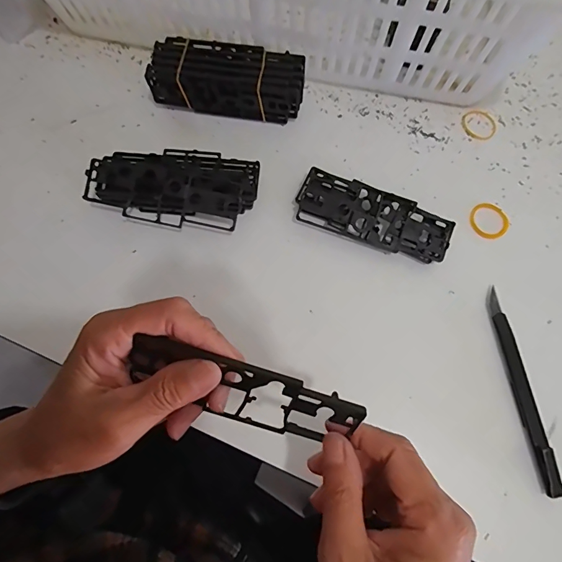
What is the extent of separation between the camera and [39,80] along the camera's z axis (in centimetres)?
38.6

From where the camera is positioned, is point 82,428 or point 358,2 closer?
point 82,428

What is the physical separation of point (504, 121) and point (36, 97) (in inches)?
17.27

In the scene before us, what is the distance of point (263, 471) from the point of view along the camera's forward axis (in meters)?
0.537

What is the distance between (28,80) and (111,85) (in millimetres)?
84

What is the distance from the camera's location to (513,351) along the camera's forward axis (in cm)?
30.2

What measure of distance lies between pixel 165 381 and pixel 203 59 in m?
0.277

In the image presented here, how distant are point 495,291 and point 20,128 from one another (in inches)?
17.18

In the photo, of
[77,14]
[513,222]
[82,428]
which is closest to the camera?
[82,428]

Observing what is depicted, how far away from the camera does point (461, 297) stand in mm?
318

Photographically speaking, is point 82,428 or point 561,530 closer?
point 82,428

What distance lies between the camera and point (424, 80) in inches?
13.77

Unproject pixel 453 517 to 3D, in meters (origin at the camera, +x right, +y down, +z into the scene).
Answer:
(0.078, 0.107, 0.180)

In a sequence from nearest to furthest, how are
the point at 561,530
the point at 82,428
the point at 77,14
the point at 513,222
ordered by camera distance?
the point at 82,428
the point at 561,530
the point at 513,222
the point at 77,14

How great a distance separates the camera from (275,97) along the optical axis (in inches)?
13.34

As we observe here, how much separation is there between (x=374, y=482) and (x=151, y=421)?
132 mm

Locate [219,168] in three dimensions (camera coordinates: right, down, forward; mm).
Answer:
(-51, -93, 328)

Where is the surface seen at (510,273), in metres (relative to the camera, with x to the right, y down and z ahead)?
(0.186, -0.006, 0.323)

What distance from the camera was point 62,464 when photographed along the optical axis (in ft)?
0.629

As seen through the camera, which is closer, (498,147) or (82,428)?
(82,428)

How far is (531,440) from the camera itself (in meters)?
0.284

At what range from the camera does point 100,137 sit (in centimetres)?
36.7

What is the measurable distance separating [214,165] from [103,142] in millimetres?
118
